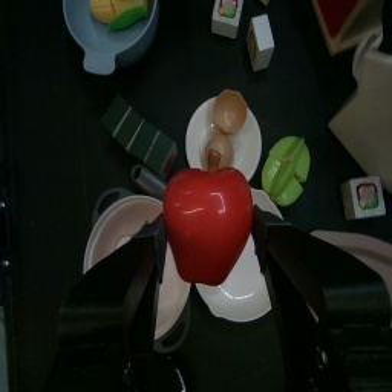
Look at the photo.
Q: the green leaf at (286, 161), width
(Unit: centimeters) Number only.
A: 5.4
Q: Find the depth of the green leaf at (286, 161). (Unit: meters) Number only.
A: 0.304
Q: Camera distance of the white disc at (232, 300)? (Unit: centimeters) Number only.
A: 28.4
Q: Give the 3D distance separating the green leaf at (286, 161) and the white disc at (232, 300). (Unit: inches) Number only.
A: 5.8
